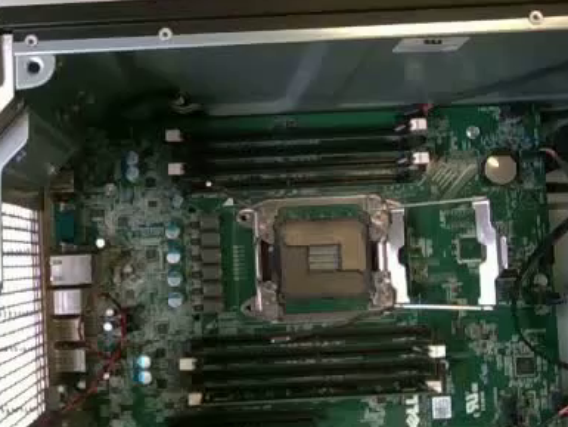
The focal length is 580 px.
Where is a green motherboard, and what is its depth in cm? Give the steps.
Location: (233, 235)
Endpoints: (91, 353), (512, 325)
Size in pixels = sqrt((512 - 91)^2 + (353 - 325)^2) = 422 px
Physical size: about 25.8 cm
Depth = focal length * physical size / size in pixels = 580 * 25.8 / 422 = 35.5 cm
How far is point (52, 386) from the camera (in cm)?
32.8
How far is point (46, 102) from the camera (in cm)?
24.6
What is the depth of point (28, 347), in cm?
29.1
